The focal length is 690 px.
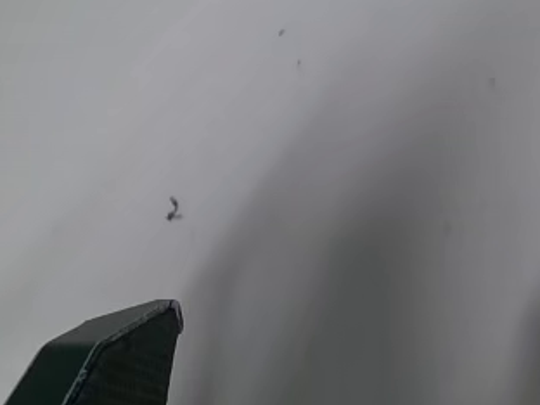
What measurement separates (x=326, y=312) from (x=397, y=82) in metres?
0.063

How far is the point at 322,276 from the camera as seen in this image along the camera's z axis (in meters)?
0.151

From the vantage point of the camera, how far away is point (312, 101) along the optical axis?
0.171 metres

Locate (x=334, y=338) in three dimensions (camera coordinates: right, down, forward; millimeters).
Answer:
(14, 29, 145)

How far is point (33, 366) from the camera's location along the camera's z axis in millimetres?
74

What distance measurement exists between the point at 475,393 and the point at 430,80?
0.079 metres

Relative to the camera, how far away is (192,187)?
0.161 m

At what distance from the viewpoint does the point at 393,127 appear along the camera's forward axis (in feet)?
0.546

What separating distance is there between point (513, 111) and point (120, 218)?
9.8 cm

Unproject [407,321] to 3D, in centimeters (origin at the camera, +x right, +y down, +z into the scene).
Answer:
(3.0, 2.6, 14.6)

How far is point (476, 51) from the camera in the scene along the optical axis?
0.176m

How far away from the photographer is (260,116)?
16.9cm

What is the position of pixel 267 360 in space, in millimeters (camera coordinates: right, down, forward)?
(0, 34, 143)

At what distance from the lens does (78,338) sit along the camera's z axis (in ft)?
0.260

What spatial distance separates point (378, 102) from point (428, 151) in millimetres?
18

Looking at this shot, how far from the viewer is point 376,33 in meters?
0.179

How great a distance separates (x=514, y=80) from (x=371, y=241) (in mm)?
58
